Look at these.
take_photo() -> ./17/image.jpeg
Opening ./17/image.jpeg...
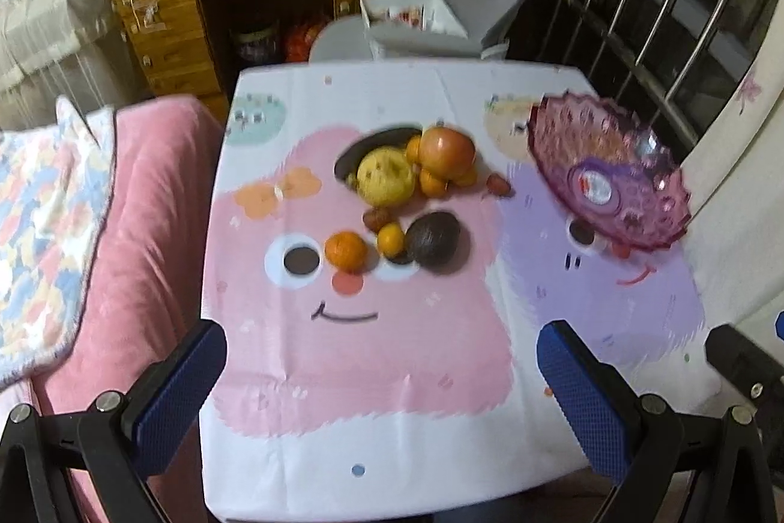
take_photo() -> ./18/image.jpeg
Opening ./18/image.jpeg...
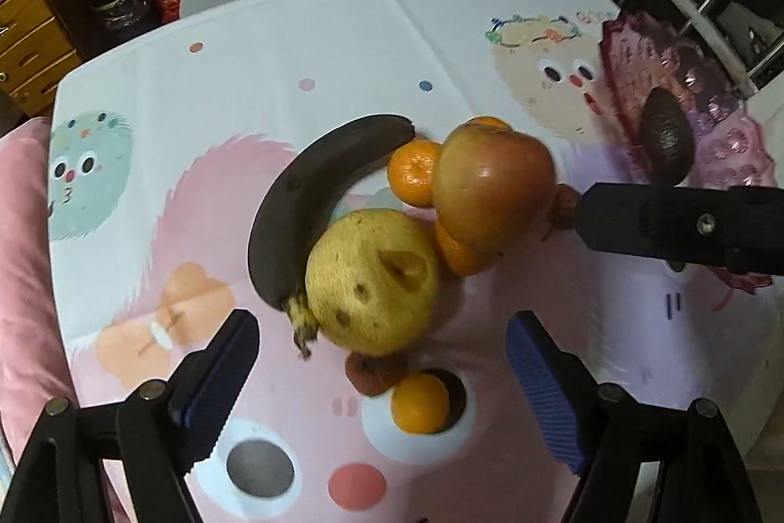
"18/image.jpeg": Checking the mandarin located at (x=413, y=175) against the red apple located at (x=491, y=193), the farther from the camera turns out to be the mandarin.
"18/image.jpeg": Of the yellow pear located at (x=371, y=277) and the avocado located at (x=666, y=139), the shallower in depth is the yellow pear.
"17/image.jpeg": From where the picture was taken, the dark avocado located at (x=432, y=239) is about 14.9 inches away.
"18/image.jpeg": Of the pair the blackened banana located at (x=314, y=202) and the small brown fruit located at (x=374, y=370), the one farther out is the blackened banana.
